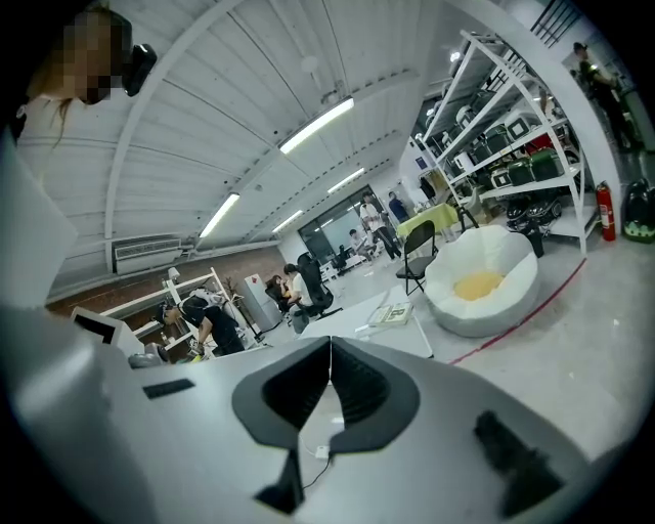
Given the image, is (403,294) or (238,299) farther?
(238,299)

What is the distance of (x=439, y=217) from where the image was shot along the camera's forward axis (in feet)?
7.318

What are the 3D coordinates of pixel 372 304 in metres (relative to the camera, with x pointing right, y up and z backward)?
(0.322, -0.325, -1.212)

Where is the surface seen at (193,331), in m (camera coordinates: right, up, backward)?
(-2.437, -1.180, -2.076)

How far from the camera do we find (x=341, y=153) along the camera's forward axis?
3.244 meters

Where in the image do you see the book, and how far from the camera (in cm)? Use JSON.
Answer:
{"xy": [392, 314], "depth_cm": 85.3}

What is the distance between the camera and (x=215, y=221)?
2.394 metres

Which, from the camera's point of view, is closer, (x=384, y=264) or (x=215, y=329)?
(x=215, y=329)

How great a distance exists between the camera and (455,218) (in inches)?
83.49

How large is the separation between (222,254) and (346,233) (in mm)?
3776

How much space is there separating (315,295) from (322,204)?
364.5cm

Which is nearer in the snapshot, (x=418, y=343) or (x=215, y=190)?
(x=418, y=343)

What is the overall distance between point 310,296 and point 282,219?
3382 millimetres

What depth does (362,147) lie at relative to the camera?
11.254 ft

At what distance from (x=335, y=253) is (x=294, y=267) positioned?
3.000 meters

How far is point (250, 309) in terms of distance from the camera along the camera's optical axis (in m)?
3.843

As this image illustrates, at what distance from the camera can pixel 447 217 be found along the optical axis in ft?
7.207

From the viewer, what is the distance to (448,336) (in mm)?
919
